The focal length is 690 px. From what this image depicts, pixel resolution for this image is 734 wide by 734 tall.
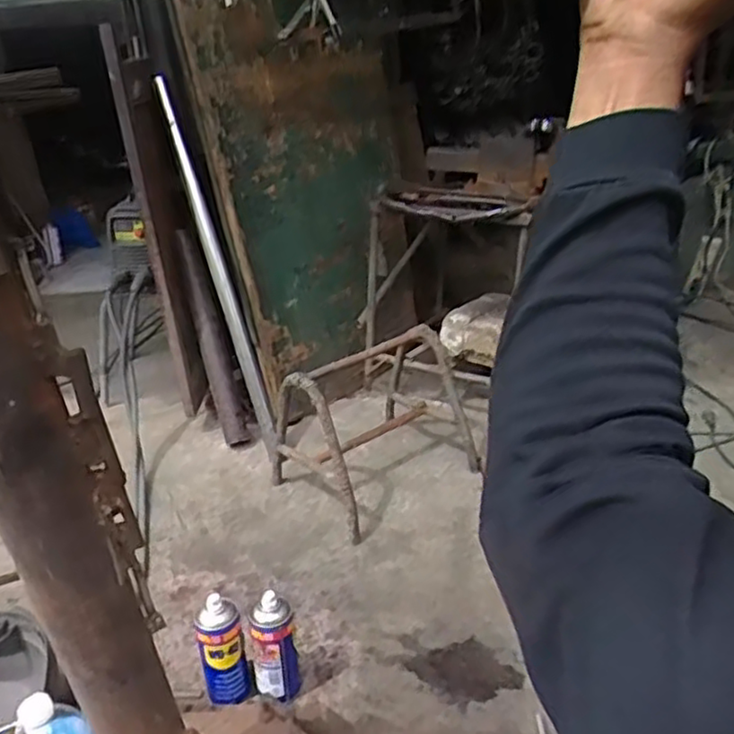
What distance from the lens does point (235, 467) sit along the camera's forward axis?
1596mm

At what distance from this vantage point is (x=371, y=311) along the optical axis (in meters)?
1.782

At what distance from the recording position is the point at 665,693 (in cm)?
24.2

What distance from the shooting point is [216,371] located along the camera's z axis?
1653 millimetres

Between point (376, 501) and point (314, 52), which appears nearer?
point (376, 501)

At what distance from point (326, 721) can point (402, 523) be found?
43.9 centimetres

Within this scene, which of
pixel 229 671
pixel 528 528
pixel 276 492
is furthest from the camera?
pixel 276 492

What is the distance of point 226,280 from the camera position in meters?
1.573

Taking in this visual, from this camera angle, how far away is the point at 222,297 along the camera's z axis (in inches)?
62.11

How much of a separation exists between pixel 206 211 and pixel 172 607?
83.6cm

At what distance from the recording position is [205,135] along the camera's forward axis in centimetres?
149.9

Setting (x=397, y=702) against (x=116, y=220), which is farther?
(x=116, y=220)

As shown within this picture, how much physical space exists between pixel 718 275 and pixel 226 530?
1758 mm

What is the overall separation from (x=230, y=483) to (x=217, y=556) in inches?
10.88

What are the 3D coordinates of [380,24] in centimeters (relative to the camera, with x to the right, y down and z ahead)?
(3.4, -90.6, 182.2)

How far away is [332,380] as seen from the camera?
5.990ft

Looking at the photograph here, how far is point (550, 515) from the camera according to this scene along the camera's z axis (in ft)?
1.139

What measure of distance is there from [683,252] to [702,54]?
0.588 meters

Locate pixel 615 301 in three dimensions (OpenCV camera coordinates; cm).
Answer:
(13.7, -3.7, 38.1)

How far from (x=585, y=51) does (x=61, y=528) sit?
21.83 inches

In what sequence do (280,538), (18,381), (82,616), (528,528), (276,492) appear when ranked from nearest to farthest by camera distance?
(528,528) < (18,381) < (82,616) < (280,538) < (276,492)

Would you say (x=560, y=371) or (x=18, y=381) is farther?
(x=18, y=381)

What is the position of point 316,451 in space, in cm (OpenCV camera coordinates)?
(-12.4, 20.8, 168.9)
